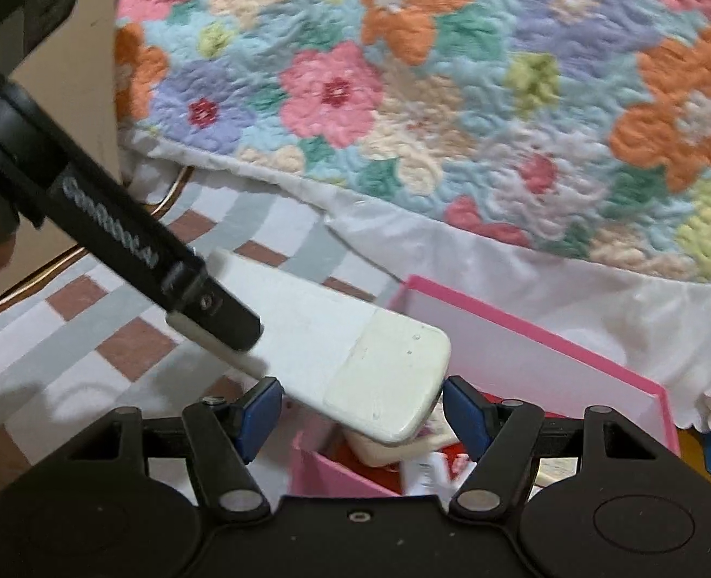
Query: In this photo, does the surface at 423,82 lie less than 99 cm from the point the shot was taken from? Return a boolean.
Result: True
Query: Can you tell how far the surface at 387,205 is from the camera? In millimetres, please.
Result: 501 mm.
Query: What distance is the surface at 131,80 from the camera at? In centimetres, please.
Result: 47.4 cm.
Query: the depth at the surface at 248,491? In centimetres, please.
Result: 5.9 cm.
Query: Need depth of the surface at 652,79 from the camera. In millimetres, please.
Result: 234 mm.
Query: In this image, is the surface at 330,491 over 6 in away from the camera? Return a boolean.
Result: True
